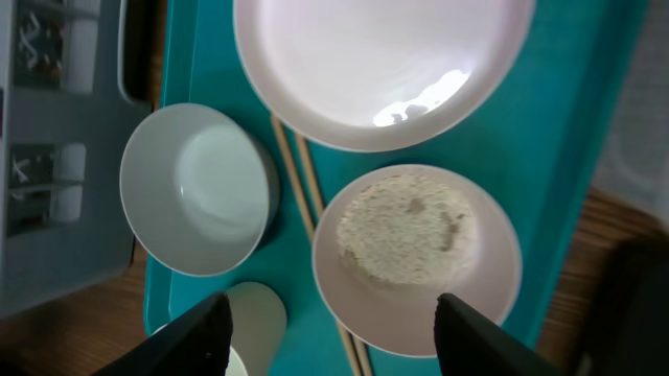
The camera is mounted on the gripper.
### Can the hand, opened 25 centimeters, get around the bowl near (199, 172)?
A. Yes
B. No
A. Yes

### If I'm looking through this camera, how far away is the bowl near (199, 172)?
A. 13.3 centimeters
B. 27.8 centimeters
B. 27.8 centimeters

